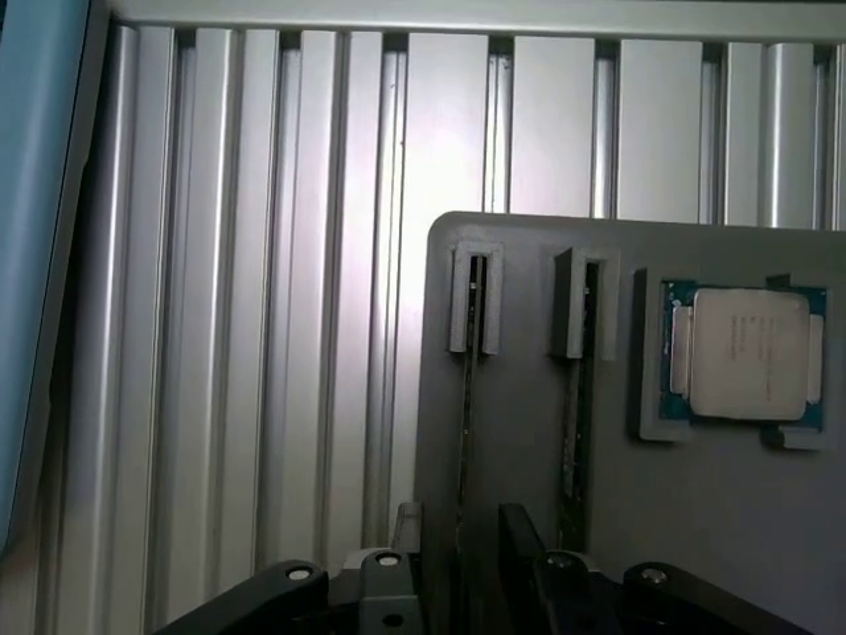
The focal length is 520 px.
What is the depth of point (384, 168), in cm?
19.5
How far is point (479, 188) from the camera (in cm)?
19.2
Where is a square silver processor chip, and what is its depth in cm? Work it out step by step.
Position in the image: (747, 360)
Edge pixels: (745, 418), (752, 290)
Size in the image = √((752 - 745)² + (418 - 290)²) = 128 px
Physical size ≈ 4.2 cm
Depth = focal length × physical size / size in the image = 520 × 4.2 / 128 = 17.1 cm
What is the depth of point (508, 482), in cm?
18.2
